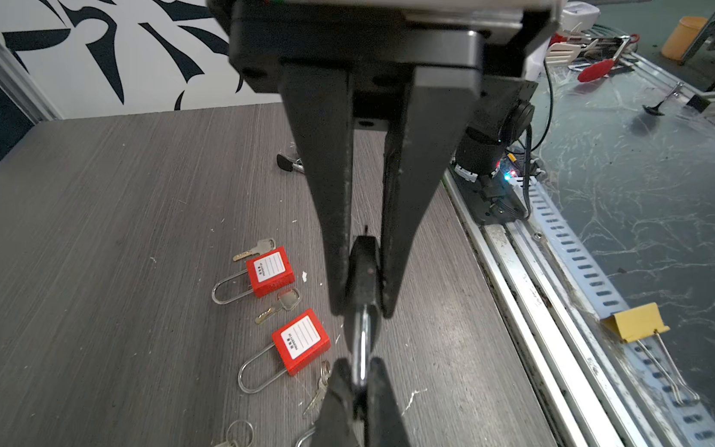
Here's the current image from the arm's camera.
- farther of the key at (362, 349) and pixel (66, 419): Pixel (66, 419)
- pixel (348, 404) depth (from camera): 7.4 cm
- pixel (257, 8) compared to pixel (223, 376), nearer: Pixel (257, 8)
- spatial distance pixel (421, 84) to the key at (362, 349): 7.3 cm
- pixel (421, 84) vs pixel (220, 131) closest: Pixel (421, 84)
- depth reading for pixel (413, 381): 28.0 cm
